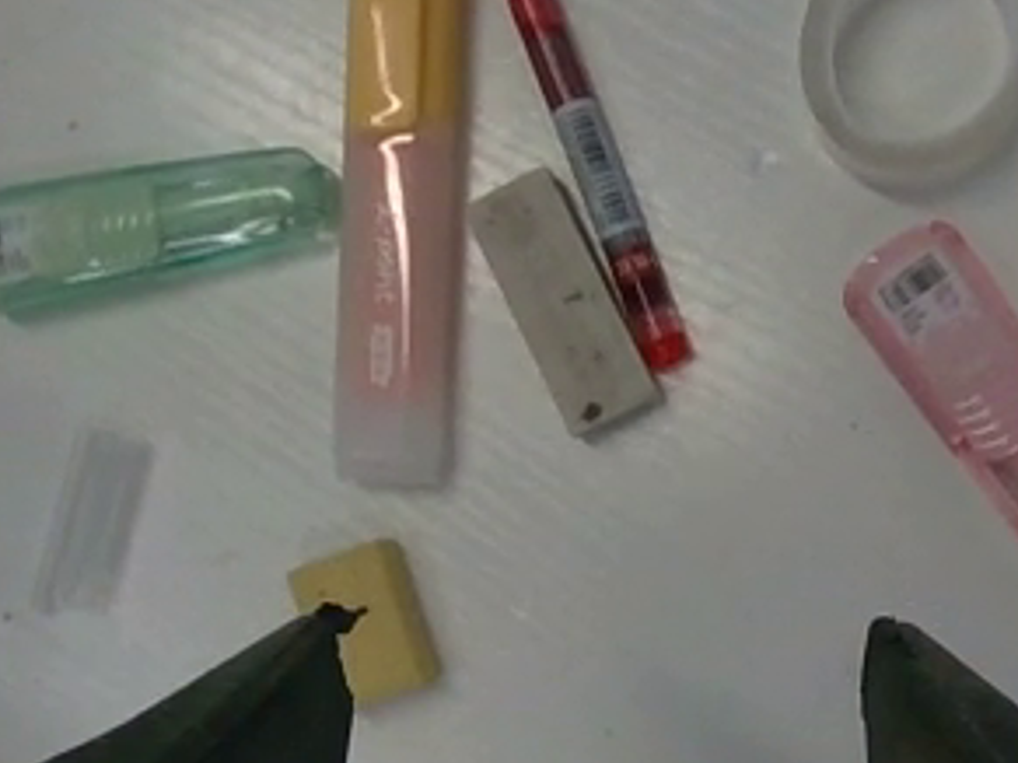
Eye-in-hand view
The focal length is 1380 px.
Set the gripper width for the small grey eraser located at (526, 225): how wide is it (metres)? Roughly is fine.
About 0.02 m

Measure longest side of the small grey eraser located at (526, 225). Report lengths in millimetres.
About 54 mm

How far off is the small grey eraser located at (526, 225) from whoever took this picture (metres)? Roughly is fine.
About 0.28 m

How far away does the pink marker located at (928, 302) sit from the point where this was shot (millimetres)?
About 272 mm

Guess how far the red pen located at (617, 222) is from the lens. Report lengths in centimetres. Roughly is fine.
About 28 cm

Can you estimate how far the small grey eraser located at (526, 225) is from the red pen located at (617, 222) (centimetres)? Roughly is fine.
About 2 cm

